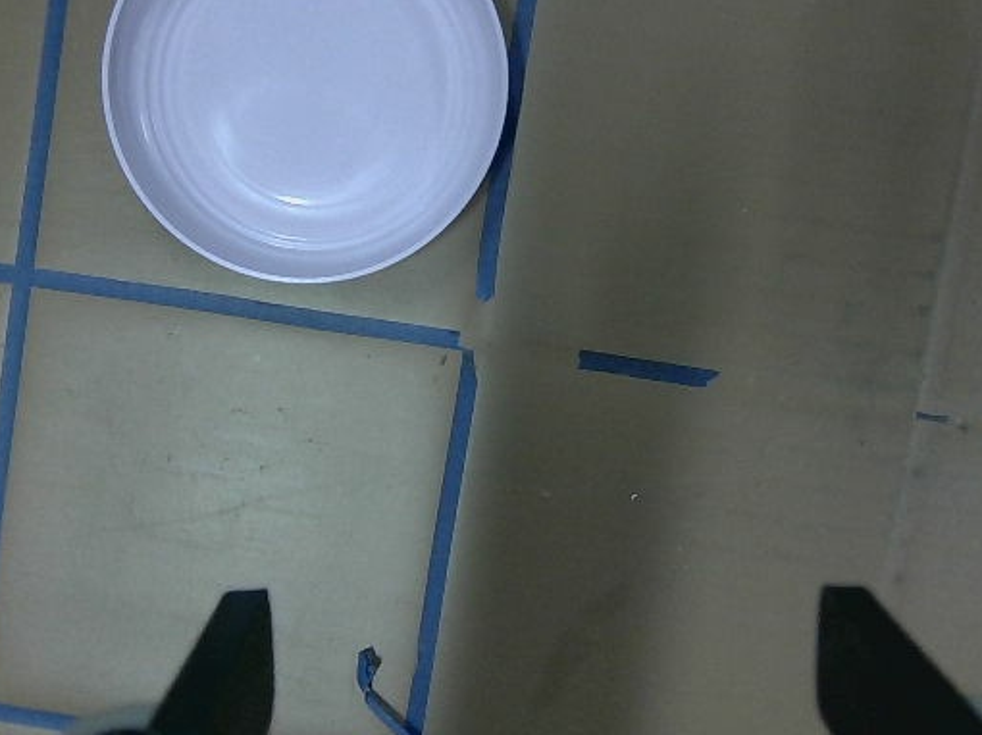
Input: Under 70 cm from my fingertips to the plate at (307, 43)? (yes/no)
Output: yes
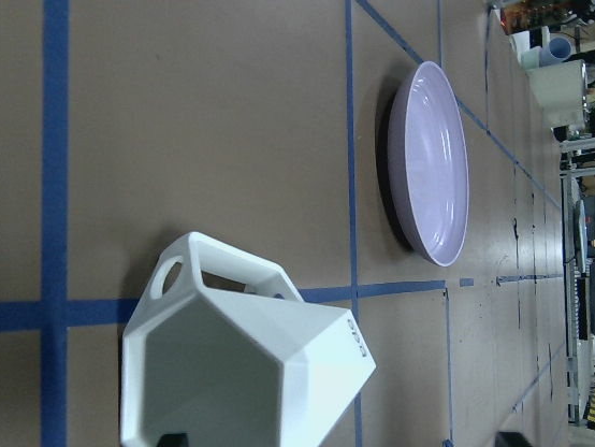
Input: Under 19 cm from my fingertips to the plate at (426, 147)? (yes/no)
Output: no
